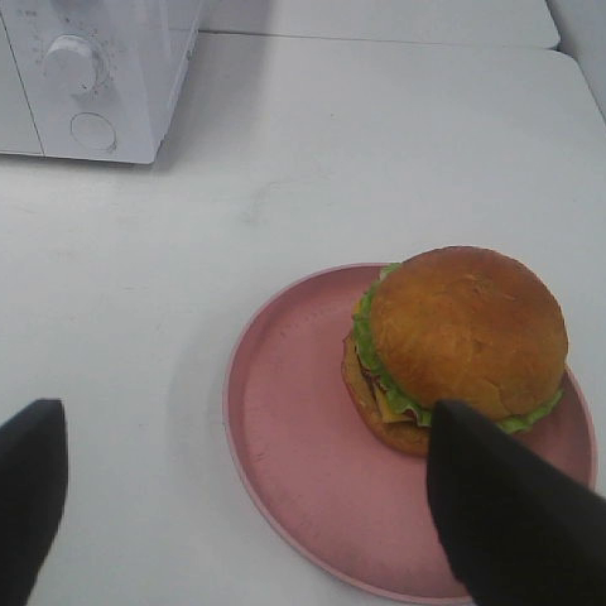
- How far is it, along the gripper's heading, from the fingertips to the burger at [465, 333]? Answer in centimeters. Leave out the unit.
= 17.6
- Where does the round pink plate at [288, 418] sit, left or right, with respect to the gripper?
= right
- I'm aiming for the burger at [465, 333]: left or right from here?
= right
